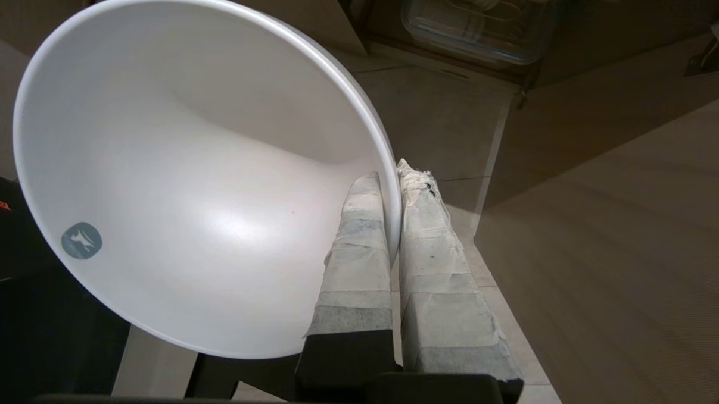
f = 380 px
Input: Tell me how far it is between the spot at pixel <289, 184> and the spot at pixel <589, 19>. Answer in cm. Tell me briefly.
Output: About 65.4 cm, straight-line.
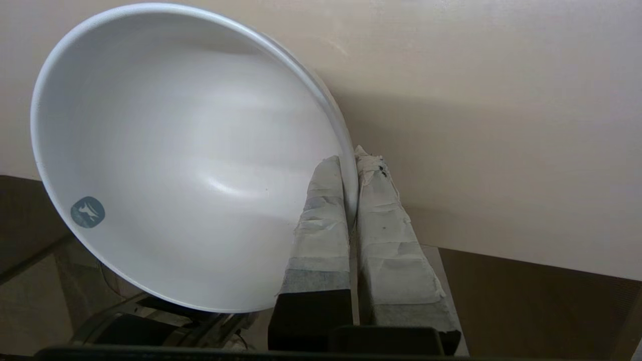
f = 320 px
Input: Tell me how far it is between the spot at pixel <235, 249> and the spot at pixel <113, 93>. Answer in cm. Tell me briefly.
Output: About 8.8 cm, straight-line.
